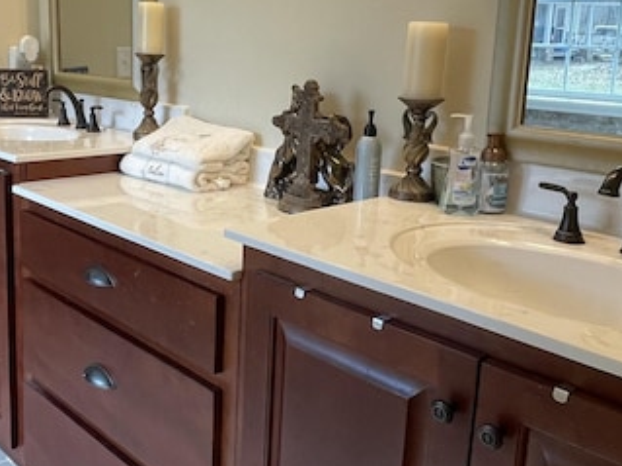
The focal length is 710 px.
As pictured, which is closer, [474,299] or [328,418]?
[474,299]

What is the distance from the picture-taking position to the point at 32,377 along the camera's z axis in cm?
180

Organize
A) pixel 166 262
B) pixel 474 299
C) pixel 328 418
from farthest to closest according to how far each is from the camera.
pixel 166 262, pixel 328 418, pixel 474 299

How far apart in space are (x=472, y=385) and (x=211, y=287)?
51 centimetres

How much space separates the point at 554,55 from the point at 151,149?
3.32 feet

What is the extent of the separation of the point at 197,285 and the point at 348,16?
2.38 feet

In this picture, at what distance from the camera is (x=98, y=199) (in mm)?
1606

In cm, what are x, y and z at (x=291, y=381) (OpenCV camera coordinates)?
(-3, 23, 114)

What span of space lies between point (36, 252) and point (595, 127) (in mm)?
1261

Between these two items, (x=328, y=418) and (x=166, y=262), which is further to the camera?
(x=166, y=262)

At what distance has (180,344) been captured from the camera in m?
1.32

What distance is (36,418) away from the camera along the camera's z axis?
71.3 inches

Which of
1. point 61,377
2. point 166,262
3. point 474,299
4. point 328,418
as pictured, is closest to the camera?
point 474,299

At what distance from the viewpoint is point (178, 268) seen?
129 cm

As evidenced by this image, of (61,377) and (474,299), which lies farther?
(61,377)

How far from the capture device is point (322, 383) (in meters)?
1.09

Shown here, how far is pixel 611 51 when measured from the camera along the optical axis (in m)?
1.27

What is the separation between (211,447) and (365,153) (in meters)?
0.65

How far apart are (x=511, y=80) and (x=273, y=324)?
2.12 feet

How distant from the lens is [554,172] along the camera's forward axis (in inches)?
53.0

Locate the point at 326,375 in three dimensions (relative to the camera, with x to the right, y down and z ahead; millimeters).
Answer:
(19, 210, 1081)

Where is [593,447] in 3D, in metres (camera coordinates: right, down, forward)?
(0.30, 0.23, 0.82)

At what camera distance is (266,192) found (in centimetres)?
169
